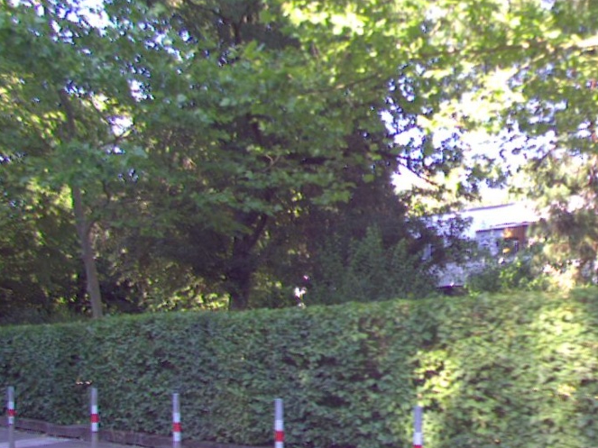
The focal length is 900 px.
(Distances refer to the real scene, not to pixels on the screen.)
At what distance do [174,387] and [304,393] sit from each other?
2.91 meters

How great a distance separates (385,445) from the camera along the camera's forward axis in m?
9.62

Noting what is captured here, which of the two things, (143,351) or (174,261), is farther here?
(174,261)

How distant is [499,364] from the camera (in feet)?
28.3

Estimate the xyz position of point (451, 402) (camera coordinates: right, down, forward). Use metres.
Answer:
(1.55, 1.76, 8.97)

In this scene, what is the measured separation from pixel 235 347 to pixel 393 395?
325 cm

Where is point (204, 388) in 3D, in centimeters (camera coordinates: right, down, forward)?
(-124, 216, 1235)

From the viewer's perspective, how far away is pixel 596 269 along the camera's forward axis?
88.7ft

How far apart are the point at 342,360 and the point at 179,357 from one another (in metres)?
3.40

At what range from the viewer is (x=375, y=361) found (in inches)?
387

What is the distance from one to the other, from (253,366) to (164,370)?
7.74ft

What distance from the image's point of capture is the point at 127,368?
13723 mm

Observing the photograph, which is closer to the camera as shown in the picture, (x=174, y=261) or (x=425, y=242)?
(x=425, y=242)

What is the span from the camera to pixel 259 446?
11490mm

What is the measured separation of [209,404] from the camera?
1231 centimetres

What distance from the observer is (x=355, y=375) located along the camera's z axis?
10.00 metres

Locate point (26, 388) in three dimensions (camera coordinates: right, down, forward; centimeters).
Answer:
(-473, 286, 1664)

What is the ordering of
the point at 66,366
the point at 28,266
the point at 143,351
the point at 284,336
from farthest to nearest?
the point at 28,266 > the point at 66,366 > the point at 143,351 > the point at 284,336

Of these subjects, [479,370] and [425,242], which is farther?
[425,242]

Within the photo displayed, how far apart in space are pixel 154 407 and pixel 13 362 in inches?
186

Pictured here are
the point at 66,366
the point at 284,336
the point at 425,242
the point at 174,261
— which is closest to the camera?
the point at 284,336

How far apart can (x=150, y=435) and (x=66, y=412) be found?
2857mm

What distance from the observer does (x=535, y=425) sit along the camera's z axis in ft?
26.5
